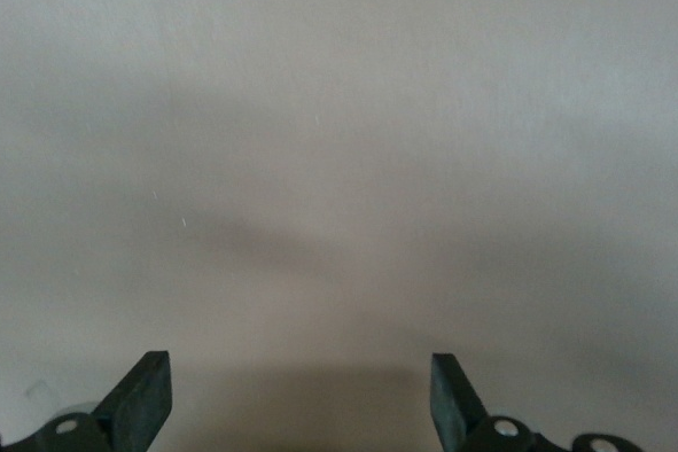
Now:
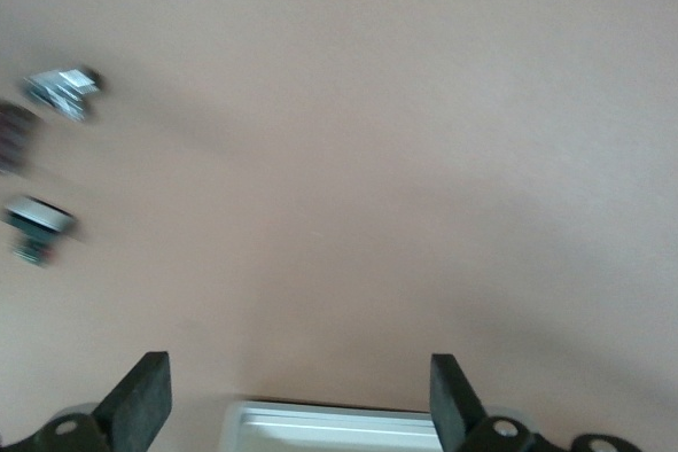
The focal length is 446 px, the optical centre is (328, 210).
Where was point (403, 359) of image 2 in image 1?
[355, 411]
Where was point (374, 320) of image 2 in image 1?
[296, 352]
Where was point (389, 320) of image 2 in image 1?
[319, 350]
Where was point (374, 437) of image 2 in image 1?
out of view
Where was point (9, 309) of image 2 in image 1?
out of view
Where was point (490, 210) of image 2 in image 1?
[437, 149]
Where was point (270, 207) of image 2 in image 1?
[103, 191]
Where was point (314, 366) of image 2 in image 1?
[222, 436]
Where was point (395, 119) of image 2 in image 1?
[257, 26]
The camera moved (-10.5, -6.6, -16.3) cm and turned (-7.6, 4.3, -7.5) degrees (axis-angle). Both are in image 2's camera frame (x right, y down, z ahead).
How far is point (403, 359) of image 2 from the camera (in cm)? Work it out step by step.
Match in image 1: (355, 411)
Lens distortion: small
Without the rotation = (355, 411) rotated by (7.6, -4.3, 7.5) degrees = (300, 343)
Parallax in x = 300 - 403 = -103 px
Pixels from centre = 300 - 328 = -28 px
Depth = (focal length × move right - pixels from centre × move ahead) / parallax = (446 × (-10.5) - (-28) × (-16.3)) / (-103) = (-4683 - 456.4) / (-103) = -5139.4 / (-103) = 49.9 cm
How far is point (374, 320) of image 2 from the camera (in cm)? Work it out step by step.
Match in image 1: (296, 352)
Lens distortion: small
Without the rotation = (296, 352) rotated by (7.6, -4.3, 7.5) degrees = (250, 283)
Parallax in x = 250 - 374 = -124 px
Pixels from centre = 250 - 328 = -78 px
Depth = (focal length × move right - pixels from centre × move ahead) / parallax = (446 × (-10.5) - (-78) × (-16.3)) / (-124) = (-4683 - 1271.4) / (-124) = -5954.4 / (-124) = 48.0 cm
